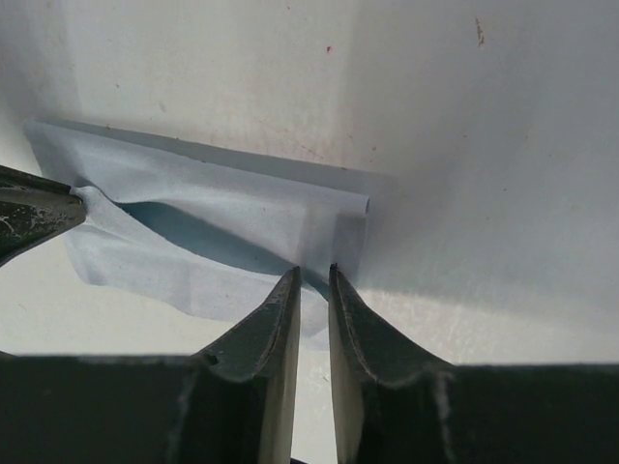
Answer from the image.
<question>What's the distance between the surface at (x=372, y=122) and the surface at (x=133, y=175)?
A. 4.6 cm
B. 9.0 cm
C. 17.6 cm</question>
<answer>B</answer>
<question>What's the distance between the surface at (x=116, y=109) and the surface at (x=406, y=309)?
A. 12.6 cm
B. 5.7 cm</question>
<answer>A</answer>
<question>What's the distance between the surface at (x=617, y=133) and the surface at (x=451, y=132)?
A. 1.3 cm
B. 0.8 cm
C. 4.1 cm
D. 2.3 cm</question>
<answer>C</answer>
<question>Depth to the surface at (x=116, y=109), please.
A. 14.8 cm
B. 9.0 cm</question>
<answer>A</answer>
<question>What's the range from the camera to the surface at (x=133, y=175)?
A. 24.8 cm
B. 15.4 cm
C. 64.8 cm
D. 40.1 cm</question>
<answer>B</answer>
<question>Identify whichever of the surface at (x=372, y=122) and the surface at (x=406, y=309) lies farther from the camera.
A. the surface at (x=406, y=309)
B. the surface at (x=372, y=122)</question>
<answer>A</answer>
